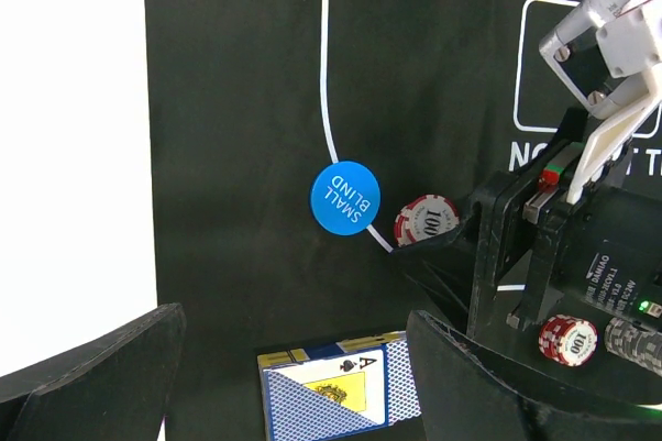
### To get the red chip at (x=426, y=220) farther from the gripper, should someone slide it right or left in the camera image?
right

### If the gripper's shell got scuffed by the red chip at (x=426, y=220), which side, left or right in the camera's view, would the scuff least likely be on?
left

